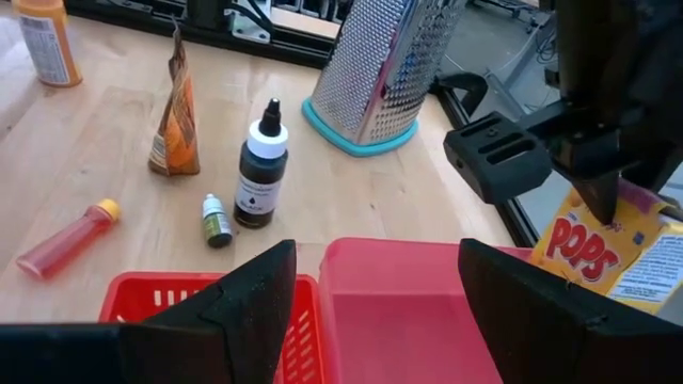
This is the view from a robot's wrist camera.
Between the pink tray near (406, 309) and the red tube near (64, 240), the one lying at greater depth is the pink tray.
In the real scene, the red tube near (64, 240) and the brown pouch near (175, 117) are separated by eleven centimetres, point to point.
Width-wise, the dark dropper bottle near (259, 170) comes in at three centimetres.
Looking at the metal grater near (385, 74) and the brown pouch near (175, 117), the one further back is the metal grater.
